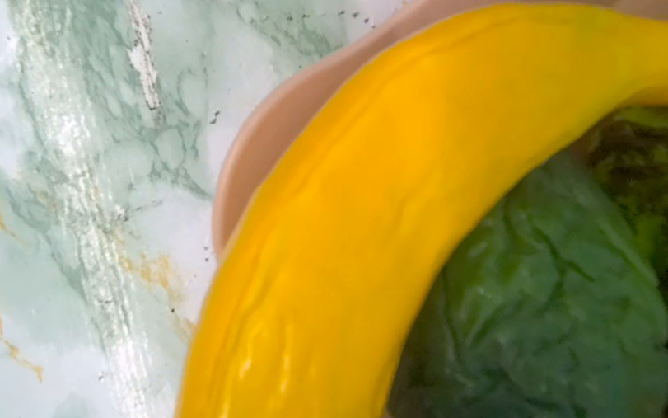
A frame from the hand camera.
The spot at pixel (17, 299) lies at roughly 162 mm from the camera.
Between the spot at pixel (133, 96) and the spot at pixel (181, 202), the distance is 34 mm.
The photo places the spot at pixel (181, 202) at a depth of 166 mm.
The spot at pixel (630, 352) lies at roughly 111 mm from the camera.
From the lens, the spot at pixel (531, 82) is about 89 mm away.
